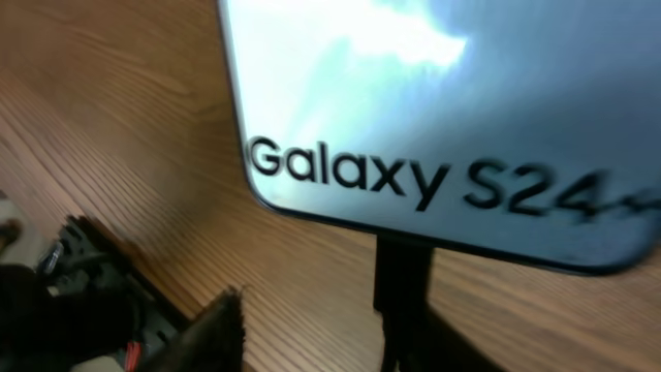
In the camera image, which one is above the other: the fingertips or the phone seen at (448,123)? the phone seen at (448,123)
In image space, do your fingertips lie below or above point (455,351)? above
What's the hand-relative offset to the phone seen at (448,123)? 2.0 centimetres to the right; 5.8 centimetres up; 1.8 centimetres back
